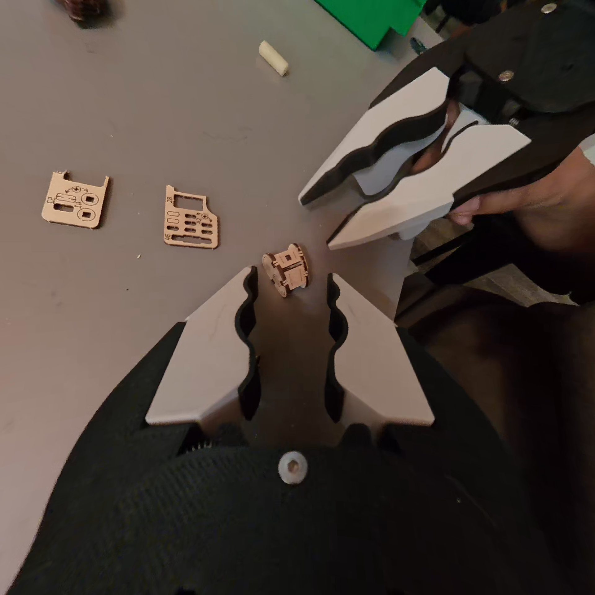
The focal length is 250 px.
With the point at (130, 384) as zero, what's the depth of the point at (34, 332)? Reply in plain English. From the camera, the point at (34, 332) is more distant than the point at (130, 384) by 3.8 centimeters.
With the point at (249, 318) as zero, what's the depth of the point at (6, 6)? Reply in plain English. From the camera, the point at (6, 6) is more distant than the point at (249, 318) by 3.4 centimeters.
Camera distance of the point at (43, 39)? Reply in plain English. By my estimate, the point at (43, 39) is 14.2 centimeters from the camera.
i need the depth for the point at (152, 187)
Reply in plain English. The estimated depth of the point at (152, 187) from the camera is 14.5 centimeters.
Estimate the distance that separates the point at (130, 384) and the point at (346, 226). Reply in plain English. The estimated distance from the point at (346, 226) to the point at (130, 384) is 11.8 centimeters.
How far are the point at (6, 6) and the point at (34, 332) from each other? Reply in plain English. The straight-line distance between the point at (6, 6) and the point at (34, 332) is 18.6 centimeters.
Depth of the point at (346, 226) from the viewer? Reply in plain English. The point at (346, 226) is at a depth of 13.7 centimeters.
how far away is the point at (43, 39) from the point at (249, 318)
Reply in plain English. The distance of the point at (249, 318) from the point at (43, 39) is about 20.3 centimeters.
